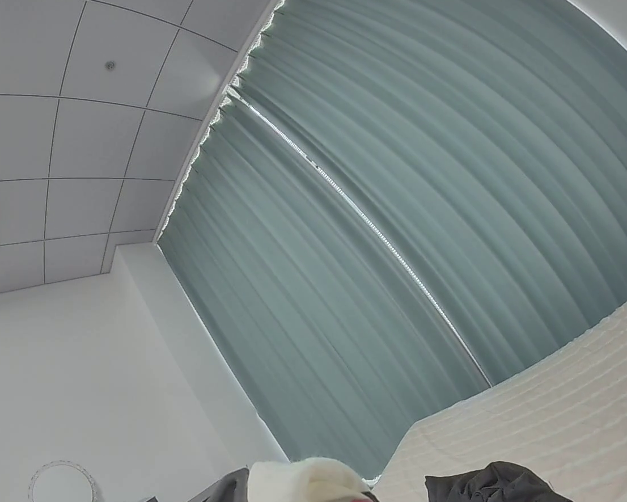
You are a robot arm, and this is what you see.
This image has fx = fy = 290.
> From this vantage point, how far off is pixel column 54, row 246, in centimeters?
190.6cm
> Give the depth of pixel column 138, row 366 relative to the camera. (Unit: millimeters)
2136mm
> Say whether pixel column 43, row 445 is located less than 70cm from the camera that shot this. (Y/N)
N
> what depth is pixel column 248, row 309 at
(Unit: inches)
86.8in
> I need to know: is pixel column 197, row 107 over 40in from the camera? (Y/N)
Y
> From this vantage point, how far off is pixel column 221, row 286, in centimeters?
234.8cm
